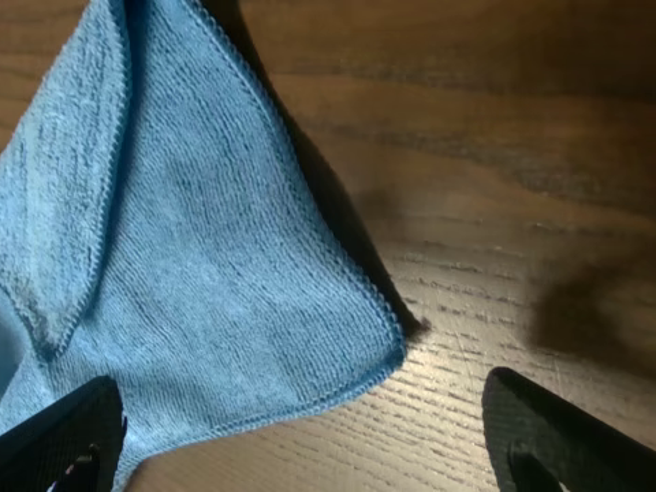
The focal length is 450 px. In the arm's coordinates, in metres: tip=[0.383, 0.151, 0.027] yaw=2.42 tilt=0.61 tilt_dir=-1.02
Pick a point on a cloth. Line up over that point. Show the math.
Cloth: at (174, 280)
Spot straight below the gripper: (364, 342)
Error right in the image: about -0.076 m
Error up in the image: about 0.003 m
Image right, in the arm's axes = (cos(yaw), sin(yaw)) = (cos(2.42), sin(2.42)) = (-0.751, 0.661)
Image up, in the arm's axes = (-sin(yaw), cos(yaw)) = (-0.661, -0.751)
Move = error right * image right + error up * image up = -0.076 * (-0.751, 0.661) + 0.003 * (-0.661, -0.751) = (0.055, -0.052) m
Goal = tip + move = (0.383, 0.151) + (0.055, -0.052) = (0.438, 0.099) m
Distance to move = sqrt(0.055^2 + (-0.052)^2) = 0.076 m
Lined up already (within 0.02 m)? 0.076 >= 0.02, so no
